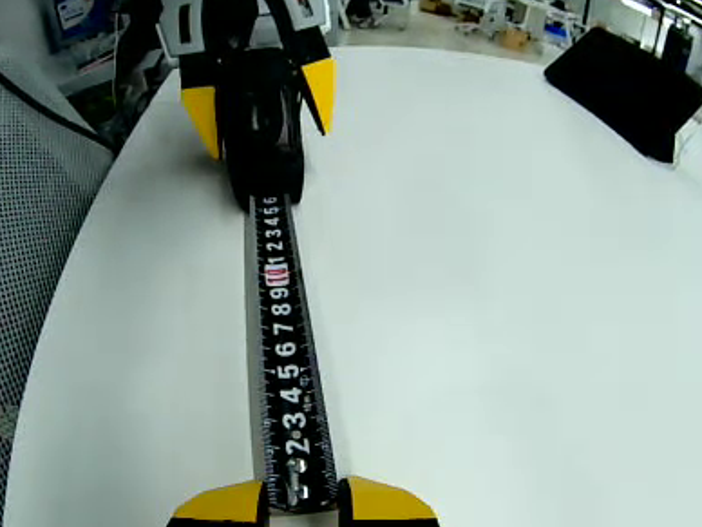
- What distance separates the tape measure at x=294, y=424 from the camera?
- About 12.9 centimetres from the camera.
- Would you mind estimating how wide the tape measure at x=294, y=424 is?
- It measures about 2.2 centimetres.
